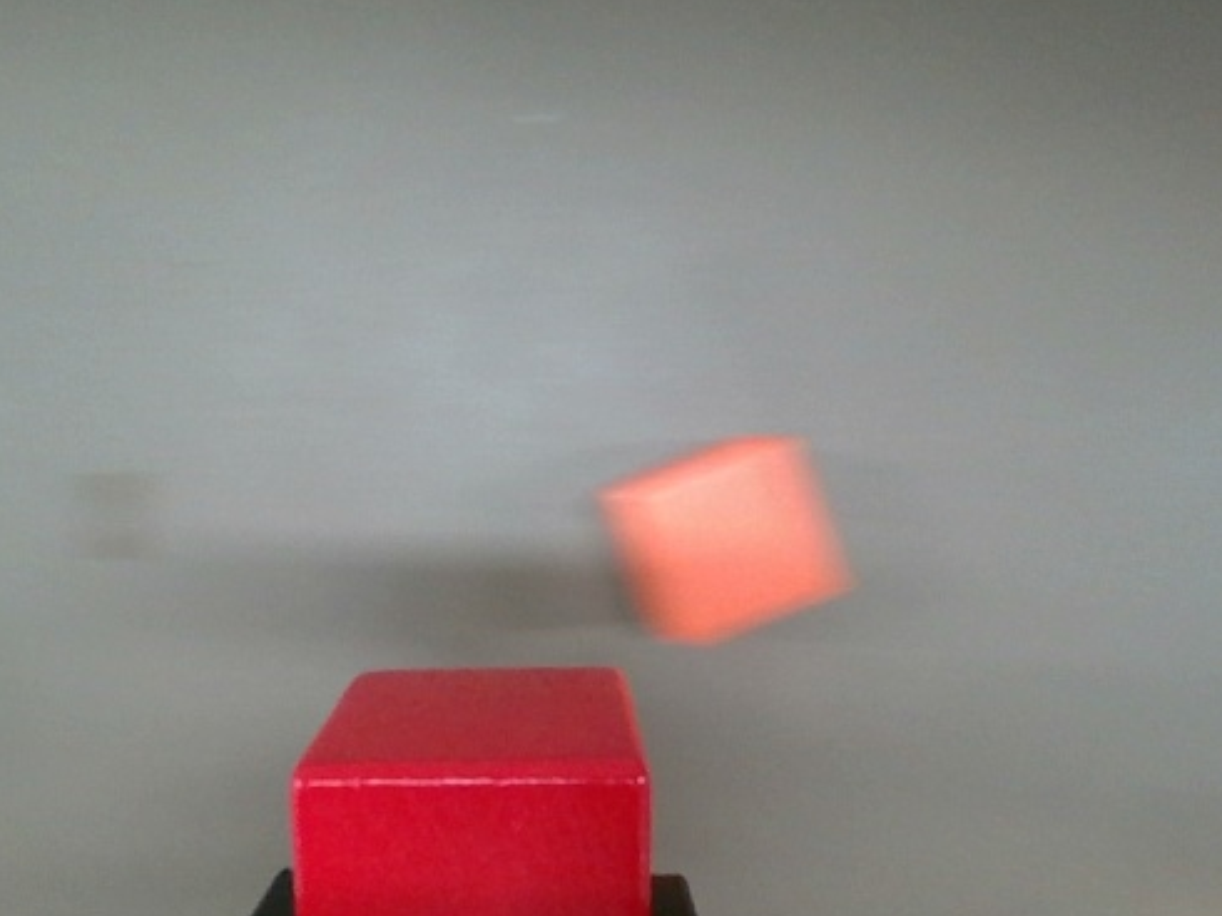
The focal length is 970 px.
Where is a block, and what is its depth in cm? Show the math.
Location: (469, 797)
Edge pixels: (294, 876), (648, 876)
Span in pixels = 648 - 294 = 354 px
Physical span ≈ 4.9 cm
Depth = focal length · physical span / span in pixels = 970 · 4.9 / 354 = 13.4 cm
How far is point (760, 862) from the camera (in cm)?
34.3
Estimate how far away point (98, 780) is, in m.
0.331
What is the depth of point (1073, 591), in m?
0.339
